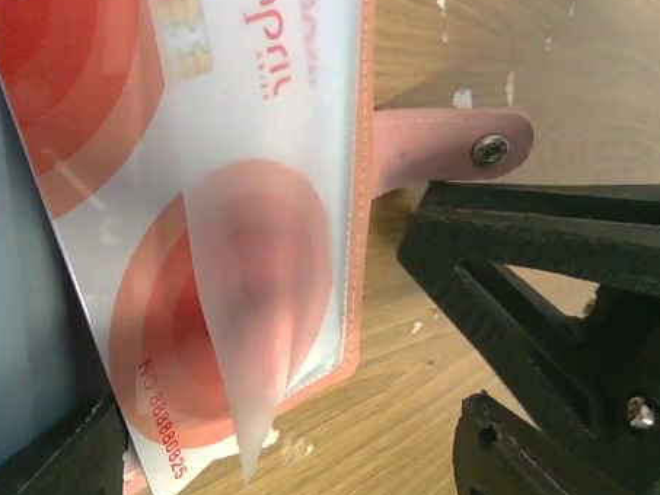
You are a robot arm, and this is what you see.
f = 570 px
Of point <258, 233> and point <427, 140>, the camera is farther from point <427, 140>.
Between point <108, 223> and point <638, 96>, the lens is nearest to point <108, 223>.
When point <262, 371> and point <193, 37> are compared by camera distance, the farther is point <262, 371>.
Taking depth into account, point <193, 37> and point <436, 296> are 88 mm apart.
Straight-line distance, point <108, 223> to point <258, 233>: 29 mm.
